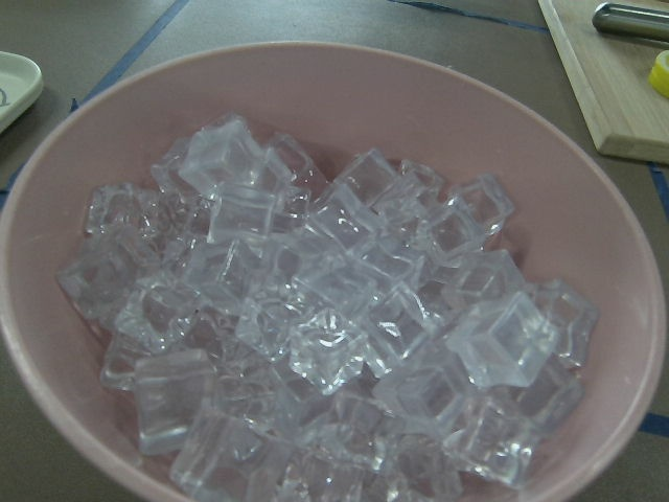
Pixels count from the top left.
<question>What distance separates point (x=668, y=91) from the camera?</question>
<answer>Roughly 384 millimetres.</answer>
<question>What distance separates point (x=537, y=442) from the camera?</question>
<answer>Roughly 141 millimetres.</answer>
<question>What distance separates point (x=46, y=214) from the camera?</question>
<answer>Roughly 155 millimetres.</answer>
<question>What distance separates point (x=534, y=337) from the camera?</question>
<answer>Roughly 156 millimetres.</answer>
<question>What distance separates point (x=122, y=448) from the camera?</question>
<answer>Roughly 112 millimetres.</answer>
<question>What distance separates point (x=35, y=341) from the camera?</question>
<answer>Roughly 125 millimetres.</answer>
